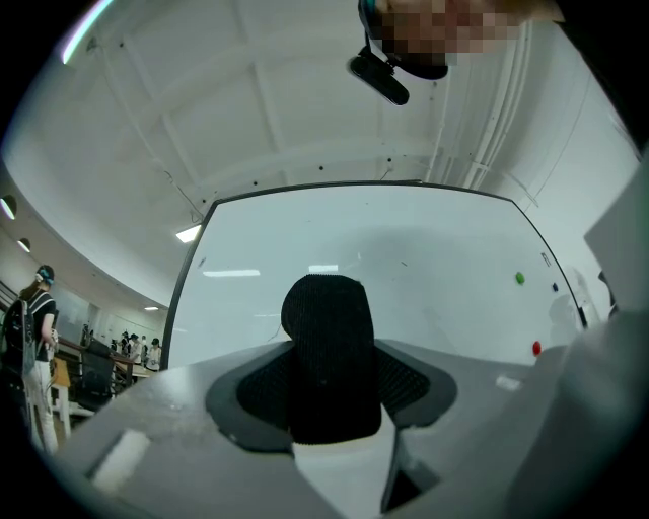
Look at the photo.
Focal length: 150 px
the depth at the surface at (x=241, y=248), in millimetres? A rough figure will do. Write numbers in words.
two hundred sixty-five millimetres

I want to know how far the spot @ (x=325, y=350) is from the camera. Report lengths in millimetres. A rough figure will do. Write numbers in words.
eighty-two millimetres

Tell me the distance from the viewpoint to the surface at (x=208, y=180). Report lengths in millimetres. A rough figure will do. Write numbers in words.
two thousand thirty-eight millimetres

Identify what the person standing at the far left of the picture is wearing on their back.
A dark backpack.

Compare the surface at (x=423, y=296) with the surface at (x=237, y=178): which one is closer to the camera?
the surface at (x=423, y=296)

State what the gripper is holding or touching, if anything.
The gripper doesn't appear to be holding anything.

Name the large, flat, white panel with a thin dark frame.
A whiteboard.

